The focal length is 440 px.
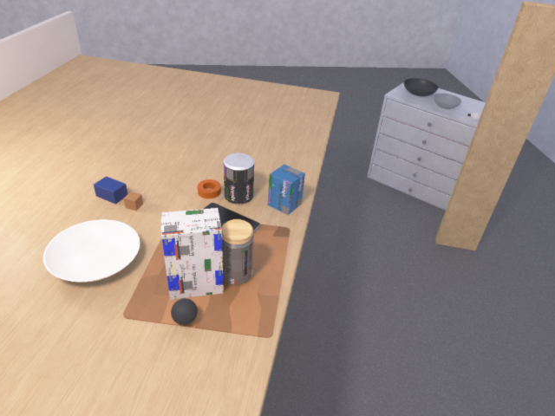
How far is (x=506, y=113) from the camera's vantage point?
70.87 inches

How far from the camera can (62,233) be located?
37.28 inches

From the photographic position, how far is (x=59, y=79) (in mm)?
1638

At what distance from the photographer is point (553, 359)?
1.755 meters

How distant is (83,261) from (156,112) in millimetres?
699

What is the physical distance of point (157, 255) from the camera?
95.4cm

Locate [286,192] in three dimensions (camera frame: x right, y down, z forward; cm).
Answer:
(2.2, -3.6, 105.4)

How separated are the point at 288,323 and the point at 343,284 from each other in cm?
34.2

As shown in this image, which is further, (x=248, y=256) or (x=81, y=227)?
(x=81, y=227)

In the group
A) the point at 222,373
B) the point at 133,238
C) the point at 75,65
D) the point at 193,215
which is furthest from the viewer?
the point at 75,65

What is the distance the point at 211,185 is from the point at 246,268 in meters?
0.348

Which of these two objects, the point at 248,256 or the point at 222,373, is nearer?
the point at 222,373

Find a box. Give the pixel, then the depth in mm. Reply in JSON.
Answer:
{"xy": [285, 189], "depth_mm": 1050}

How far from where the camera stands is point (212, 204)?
1091 millimetres

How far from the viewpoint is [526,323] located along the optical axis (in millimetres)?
1891

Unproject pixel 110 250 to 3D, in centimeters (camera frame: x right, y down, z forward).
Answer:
(-35.4, 9.1, 95.4)

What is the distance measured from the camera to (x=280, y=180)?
104.7cm

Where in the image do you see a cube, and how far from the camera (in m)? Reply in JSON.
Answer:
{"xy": [133, 201], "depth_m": 1.054}

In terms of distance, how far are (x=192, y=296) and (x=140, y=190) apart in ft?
1.283
